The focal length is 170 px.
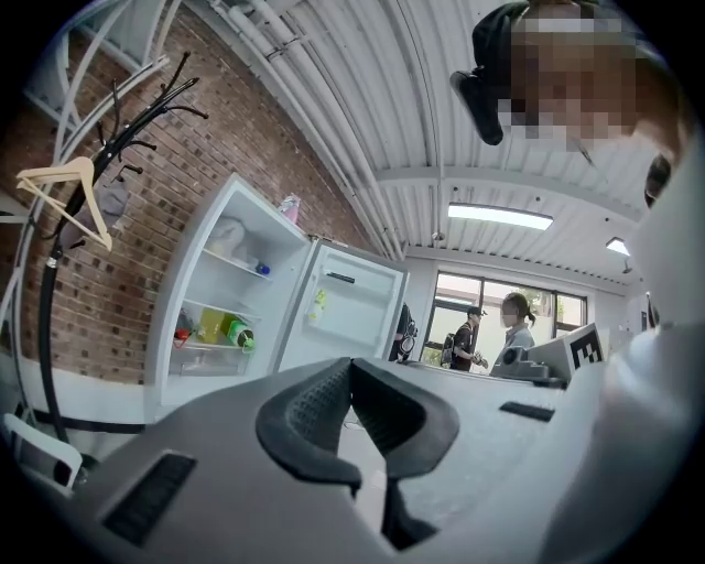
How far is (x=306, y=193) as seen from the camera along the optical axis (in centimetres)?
140.3

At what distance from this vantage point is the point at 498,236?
205.5 cm

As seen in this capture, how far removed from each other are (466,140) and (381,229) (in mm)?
1545

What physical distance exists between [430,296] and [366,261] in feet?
8.59

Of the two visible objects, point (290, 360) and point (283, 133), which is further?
point (283, 133)

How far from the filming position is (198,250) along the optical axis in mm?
396

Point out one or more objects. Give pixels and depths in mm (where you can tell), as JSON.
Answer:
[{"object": "wooden hanger", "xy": [66, 194]}, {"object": "white fridge", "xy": [238, 292], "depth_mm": 907}]

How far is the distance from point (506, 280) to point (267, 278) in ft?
12.77

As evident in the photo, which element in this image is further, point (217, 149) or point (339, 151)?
point (339, 151)

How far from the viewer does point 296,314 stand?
69.6 centimetres

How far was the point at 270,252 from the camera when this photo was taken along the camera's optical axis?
0.90 meters

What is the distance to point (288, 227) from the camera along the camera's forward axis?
685 mm

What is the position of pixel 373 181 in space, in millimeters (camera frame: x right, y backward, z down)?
(222, -1552, -997)

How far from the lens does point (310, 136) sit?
1.21 m

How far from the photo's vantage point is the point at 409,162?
1555mm

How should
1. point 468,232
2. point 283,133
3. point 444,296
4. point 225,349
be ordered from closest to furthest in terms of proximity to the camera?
point 225,349
point 283,133
point 468,232
point 444,296

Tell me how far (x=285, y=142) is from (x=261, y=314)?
1324 millimetres

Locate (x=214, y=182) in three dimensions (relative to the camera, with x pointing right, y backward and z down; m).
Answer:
(-0.816, -0.734, -0.571)
